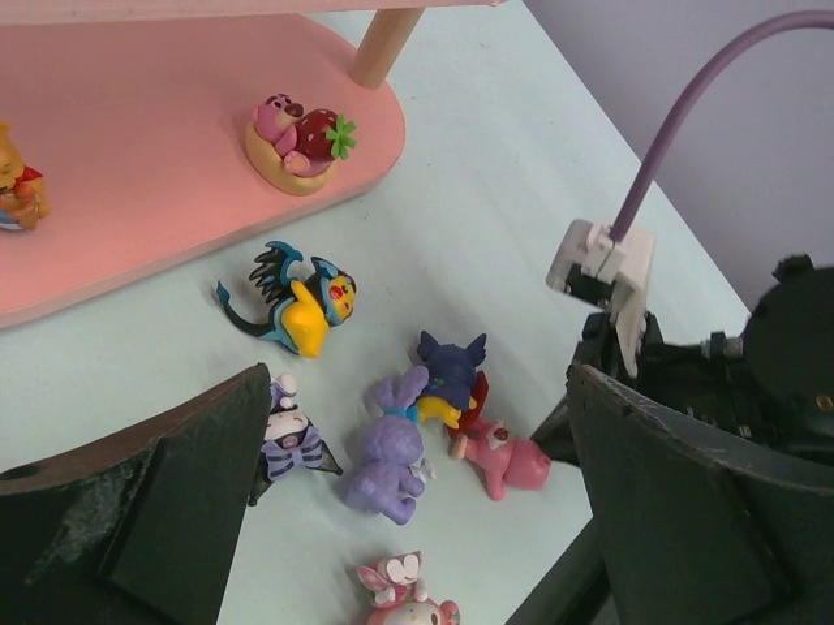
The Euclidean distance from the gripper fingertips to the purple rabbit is 14.2 centimetres.
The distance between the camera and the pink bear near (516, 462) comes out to 33.0 centimetres.
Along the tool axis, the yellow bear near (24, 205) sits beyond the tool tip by 10.4 centimetres.
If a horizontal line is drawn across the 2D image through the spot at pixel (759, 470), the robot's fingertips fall above it.
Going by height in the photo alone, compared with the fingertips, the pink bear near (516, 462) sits lower.
